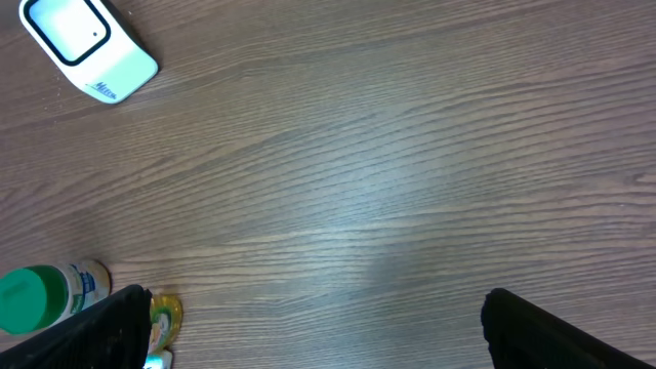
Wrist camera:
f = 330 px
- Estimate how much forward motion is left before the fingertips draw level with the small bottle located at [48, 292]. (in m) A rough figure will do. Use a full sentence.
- Along the tool axis, the small bottle located at [48, 292] sits beyond the tool tip by 0.19 m.
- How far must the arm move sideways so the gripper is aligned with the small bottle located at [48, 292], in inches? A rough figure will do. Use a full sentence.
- The arm's lateral step to align the jaws with the small bottle located at [48, 292] is 11 in to the left.
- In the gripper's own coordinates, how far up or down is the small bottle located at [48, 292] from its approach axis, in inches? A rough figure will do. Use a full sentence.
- For the arm to point straight at the small bottle located at [48, 292], its up/down shift in the end effector's frame is 7 in down.
